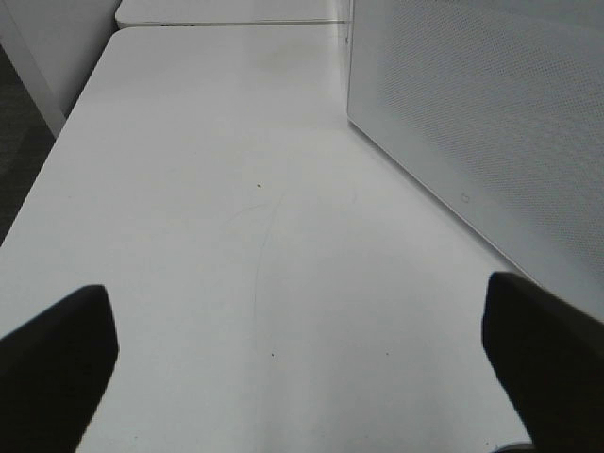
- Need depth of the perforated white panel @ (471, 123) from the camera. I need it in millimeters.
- ~379 mm
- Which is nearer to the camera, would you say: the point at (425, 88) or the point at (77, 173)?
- The point at (425, 88)
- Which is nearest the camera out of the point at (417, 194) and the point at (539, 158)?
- The point at (539, 158)
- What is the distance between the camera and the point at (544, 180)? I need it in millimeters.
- ~342 mm
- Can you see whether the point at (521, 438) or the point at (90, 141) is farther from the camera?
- The point at (90, 141)
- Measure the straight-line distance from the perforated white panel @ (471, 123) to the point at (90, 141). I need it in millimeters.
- ~423 mm
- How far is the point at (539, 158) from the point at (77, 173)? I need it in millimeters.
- ~455 mm
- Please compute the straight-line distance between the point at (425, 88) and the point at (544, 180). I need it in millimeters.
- ~127 mm
